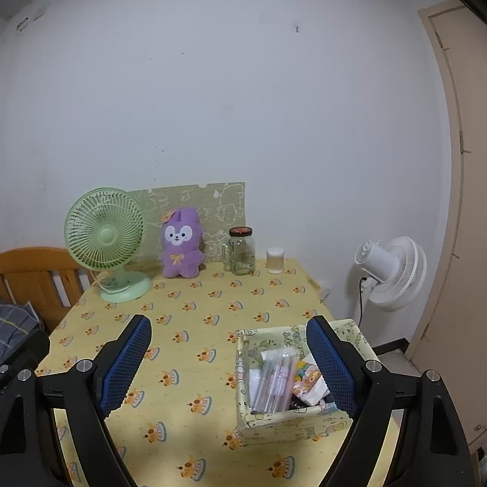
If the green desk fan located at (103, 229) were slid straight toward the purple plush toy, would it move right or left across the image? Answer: right
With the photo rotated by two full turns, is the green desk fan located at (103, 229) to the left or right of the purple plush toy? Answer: left
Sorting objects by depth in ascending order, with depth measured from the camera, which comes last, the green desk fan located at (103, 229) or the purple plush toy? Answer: the purple plush toy
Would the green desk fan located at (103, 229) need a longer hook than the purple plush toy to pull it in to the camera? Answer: no
